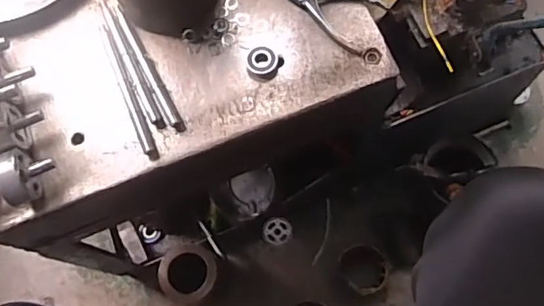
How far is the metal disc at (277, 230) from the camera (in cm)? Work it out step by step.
Edges: (261, 230), (292, 230)
True size ≈ 5.6 cm
Size in the image = 292 - 261 = 31 px
Focal length ≈ 520 px
Distance from the camera = focal length · true size / size in the image = 520 · 5.6 / 31 = 93.9 cm
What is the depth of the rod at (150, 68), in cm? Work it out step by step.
Edges: (114, 8), (181, 132)
True size ≈ 15.2 cm
Size in the image = √((181 - 114)² + (132 - 8)²) = 141 px
Distance from the camera = focal length · true size / size in the image = 520 · 15.2 / 141 = 56.1 cm
